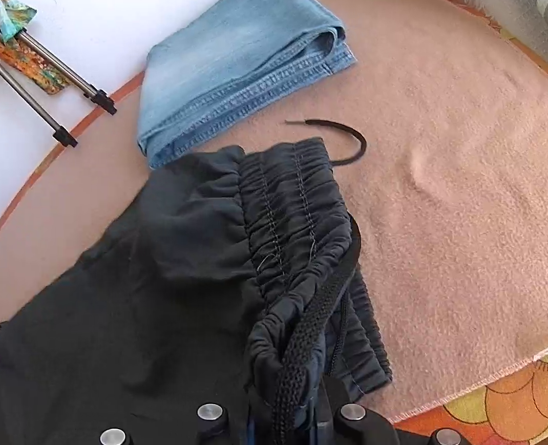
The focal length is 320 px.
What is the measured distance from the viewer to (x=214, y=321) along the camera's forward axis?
6.48 inches

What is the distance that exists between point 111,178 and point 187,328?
27.8 centimetres

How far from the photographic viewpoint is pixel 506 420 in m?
0.114

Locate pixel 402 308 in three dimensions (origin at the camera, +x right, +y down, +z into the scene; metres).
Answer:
(0.075, 0.048, 0.169)

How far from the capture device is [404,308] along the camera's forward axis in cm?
16.8

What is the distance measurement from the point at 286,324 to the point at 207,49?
1.210 feet

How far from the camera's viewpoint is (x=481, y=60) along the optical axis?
0.236 m

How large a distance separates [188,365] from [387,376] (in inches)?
4.52

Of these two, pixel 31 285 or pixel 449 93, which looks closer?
pixel 449 93

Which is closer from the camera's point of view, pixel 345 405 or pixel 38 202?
pixel 345 405

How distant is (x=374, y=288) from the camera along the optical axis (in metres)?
0.181

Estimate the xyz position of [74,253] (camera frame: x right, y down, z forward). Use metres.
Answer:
(-0.250, 0.031, 0.341)

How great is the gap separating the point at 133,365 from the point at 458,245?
23.3cm

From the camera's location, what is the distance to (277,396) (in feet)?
0.237

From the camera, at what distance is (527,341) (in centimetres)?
12.7

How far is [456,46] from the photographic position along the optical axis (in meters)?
0.254

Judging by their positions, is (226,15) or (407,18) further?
(226,15)

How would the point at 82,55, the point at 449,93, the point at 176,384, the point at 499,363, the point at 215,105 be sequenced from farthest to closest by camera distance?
the point at 82,55 > the point at 215,105 > the point at 449,93 > the point at 176,384 > the point at 499,363

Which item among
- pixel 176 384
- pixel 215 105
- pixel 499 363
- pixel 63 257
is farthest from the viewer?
pixel 63 257

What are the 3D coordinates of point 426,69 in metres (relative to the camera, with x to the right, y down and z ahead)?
(0.141, -0.148, 0.249)

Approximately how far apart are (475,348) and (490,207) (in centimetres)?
9.1

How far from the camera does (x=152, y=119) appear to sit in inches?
12.27

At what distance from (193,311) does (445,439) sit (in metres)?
0.146
